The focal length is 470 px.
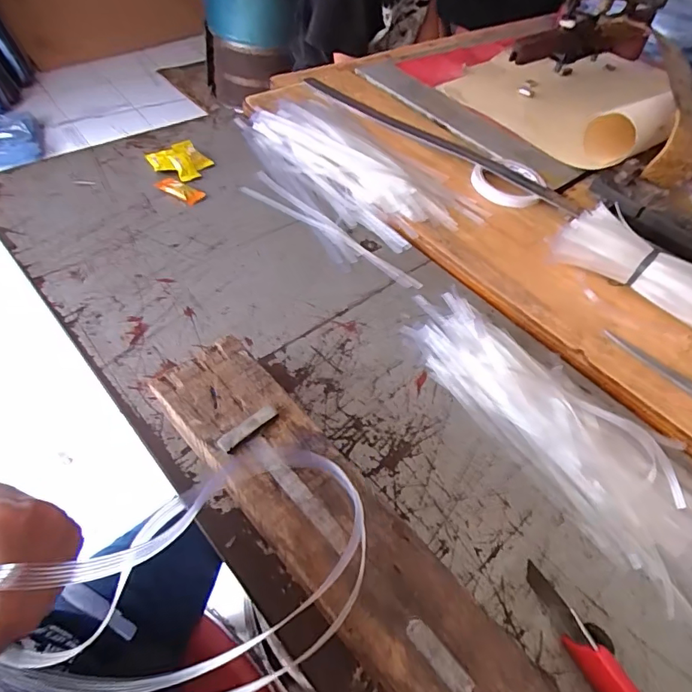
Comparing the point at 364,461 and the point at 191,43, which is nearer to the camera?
the point at 364,461

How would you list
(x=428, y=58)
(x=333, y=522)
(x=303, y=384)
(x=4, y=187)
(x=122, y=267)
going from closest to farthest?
(x=333, y=522)
(x=303, y=384)
(x=122, y=267)
(x=4, y=187)
(x=428, y=58)

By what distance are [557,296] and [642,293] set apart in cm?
8.9

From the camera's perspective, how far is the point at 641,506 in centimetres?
36.7

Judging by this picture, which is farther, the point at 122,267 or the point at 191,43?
the point at 191,43

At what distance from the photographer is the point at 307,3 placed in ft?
3.341

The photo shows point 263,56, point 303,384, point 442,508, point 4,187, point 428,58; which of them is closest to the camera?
point 442,508

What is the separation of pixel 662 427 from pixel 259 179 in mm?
499

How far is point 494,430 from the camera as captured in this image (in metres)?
0.405

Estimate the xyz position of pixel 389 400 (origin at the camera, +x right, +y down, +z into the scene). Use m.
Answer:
(0.038, 0.048, 0.413)

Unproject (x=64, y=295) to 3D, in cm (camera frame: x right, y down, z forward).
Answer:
(-25.8, -4.6, 43.5)

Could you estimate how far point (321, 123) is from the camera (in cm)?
64.7

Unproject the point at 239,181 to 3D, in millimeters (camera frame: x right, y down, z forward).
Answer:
(-128, -198, 571)

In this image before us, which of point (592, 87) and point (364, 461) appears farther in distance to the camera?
point (592, 87)

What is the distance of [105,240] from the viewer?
19.01 inches

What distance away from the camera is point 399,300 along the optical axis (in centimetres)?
48.8

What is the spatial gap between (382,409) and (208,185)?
345mm

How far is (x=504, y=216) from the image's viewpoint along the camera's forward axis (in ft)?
1.916

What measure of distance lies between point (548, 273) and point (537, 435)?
21.2cm

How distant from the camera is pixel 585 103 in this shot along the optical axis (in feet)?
2.685

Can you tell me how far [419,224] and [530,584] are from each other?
0.383 meters

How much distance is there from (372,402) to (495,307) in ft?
0.617

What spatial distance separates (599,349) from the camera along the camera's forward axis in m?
0.465
